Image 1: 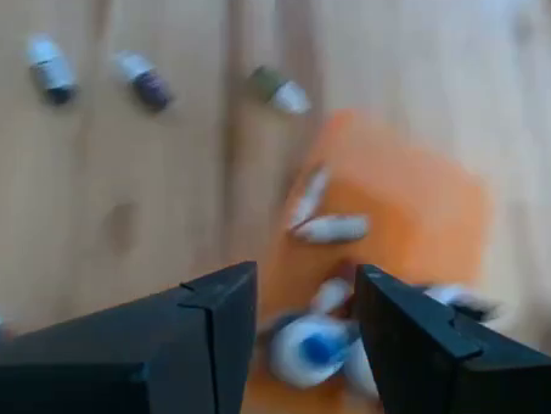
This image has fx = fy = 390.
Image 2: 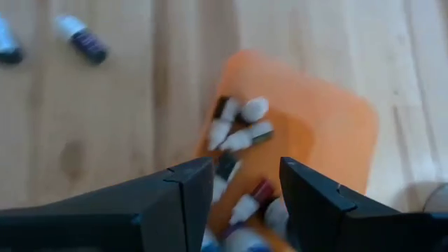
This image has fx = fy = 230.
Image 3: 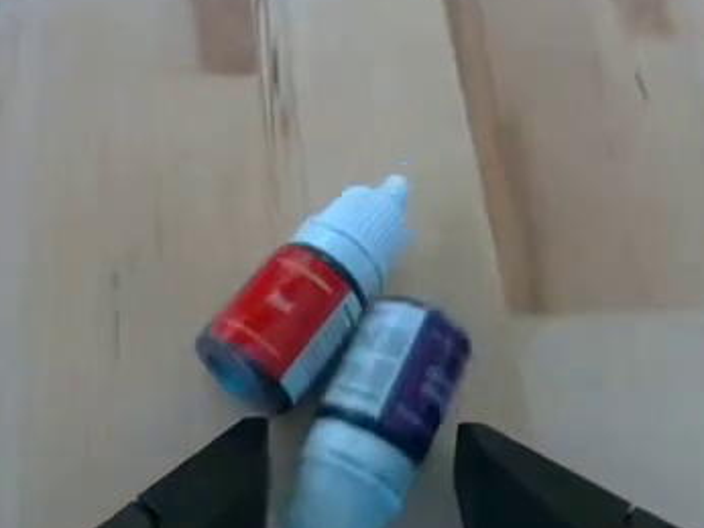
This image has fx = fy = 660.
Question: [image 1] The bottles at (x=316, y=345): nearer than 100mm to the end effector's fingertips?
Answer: yes

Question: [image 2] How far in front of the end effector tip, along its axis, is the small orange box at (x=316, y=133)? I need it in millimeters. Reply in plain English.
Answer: The gripper's remaining advance to be level with the small orange box at (x=316, y=133) is 118mm.

